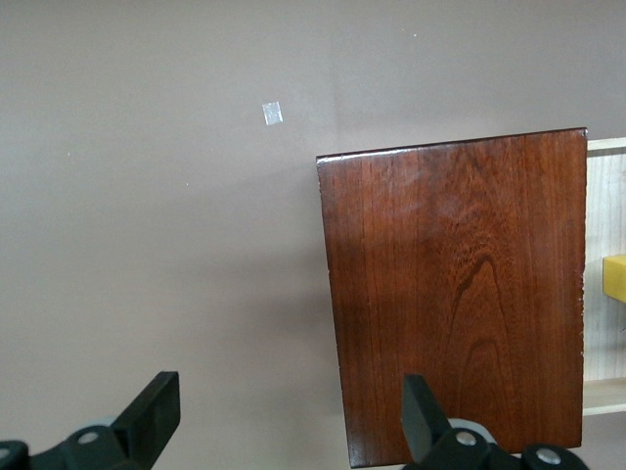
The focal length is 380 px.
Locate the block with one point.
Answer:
(614,276)

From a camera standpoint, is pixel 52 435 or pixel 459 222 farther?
pixel 52 435

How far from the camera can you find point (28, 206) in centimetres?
58.0

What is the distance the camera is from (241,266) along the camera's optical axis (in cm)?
59.4

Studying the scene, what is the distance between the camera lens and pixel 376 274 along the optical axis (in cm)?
37.8

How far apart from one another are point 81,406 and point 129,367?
0.377ft

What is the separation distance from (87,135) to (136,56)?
5.43 inches

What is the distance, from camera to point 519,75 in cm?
54.1

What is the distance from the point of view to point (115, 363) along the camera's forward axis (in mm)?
625

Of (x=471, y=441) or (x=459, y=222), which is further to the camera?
(x=459, y=222)

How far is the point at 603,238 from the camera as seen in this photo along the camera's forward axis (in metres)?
0.466

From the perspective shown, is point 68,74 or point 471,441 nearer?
point 471,441

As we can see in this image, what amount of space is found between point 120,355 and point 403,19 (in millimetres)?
678

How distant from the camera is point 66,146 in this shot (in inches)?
22.19

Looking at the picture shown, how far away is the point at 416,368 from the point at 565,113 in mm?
440

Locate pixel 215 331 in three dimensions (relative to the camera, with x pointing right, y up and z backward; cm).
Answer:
(-16.3, -14.9, -61.3)

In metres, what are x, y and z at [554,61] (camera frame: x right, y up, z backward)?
(0.340, 0.254, -0.537)

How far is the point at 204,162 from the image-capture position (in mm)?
566
